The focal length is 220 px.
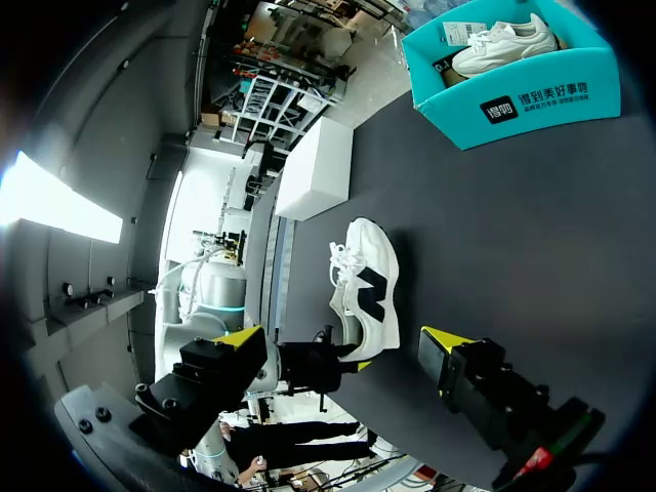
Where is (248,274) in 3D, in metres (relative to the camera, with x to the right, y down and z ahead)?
(-1.059, 0.244, 2.241)

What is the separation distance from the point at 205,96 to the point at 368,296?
5294mm

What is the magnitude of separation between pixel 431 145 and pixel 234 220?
4135mm

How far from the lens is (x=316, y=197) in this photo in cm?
68.6

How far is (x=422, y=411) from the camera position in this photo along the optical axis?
0.337m

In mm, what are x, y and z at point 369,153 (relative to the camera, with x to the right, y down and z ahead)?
(84, -315, 631)

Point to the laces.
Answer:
[340,259]

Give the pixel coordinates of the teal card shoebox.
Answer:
(513, 72)

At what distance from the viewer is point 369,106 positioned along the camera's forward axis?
82.74 inches

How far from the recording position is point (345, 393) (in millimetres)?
555

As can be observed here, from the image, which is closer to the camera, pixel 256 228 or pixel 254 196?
pixel 256 228

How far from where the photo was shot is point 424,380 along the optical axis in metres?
0.359

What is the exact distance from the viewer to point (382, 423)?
16.20 inches

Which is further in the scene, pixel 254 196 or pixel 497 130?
pixel 254 196

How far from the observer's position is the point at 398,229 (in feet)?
1.629

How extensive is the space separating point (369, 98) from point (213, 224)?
12.191ft

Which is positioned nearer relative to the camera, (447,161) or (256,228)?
(447,161)

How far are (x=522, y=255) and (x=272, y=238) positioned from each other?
149.0 centimetres

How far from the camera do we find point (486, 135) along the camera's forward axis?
28.9cm
